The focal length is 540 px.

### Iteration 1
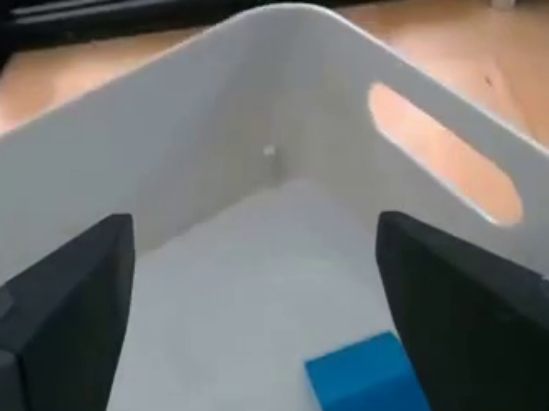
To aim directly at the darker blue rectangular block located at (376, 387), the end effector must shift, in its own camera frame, down.
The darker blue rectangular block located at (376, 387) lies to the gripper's right.

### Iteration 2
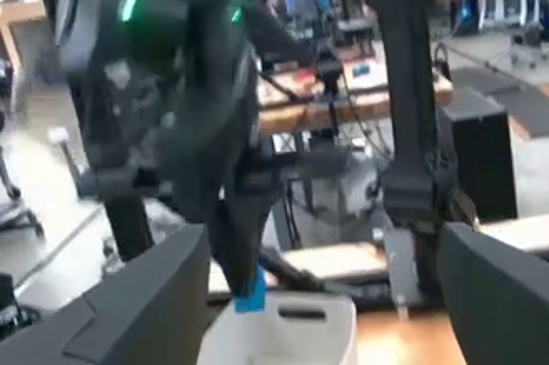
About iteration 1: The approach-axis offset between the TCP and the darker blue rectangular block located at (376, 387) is 2.4 centimetres.
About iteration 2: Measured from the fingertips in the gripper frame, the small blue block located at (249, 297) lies 3.8 centimetres to the left, 20.2 centimetres down and 26.4 centimetres forward.
